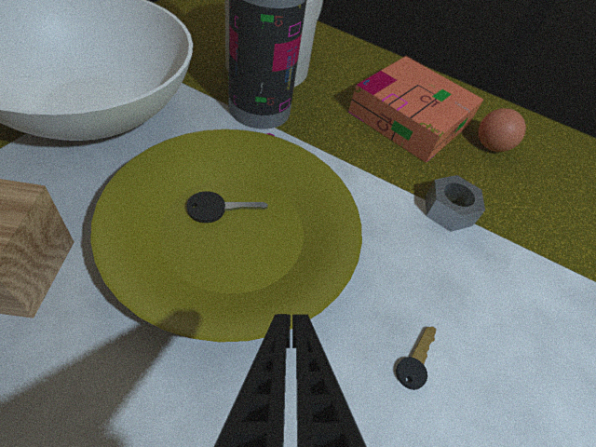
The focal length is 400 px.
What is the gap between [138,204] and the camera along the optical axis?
0.277 m

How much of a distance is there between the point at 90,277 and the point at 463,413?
23.9 cm

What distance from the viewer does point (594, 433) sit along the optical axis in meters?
0.236

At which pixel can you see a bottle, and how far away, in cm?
[264,60], 30.9 cm

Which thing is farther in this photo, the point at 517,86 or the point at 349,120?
the point at 517,86

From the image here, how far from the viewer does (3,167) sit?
0.295 m

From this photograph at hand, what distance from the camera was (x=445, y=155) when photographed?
0.375 meters

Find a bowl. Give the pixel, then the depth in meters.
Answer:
(88, 65), 0.370 meters

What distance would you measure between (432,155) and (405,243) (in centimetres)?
10.7

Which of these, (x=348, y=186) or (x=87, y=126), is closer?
(x=87, y=126)

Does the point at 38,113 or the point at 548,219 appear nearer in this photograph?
the point at 38,113

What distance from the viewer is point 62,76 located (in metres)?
0.359

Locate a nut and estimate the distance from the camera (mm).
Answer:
[460, 196], 330 mm

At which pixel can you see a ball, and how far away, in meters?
(502, 129), 0.360 meters

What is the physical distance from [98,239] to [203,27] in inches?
12.37

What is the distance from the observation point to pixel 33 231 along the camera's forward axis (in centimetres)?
21.9

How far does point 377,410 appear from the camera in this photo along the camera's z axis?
0.744ft

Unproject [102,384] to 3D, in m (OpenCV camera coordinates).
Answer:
(-0.105, 0.086, 0.215)

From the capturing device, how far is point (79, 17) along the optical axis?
14.25 inches

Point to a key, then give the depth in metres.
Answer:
(215, 207), 0.290 metres

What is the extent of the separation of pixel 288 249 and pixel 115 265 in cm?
11.1

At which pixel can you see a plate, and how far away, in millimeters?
[233, 250], 274 millimeters

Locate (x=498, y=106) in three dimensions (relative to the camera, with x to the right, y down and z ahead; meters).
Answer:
(0.220, -0.128, 0.440)
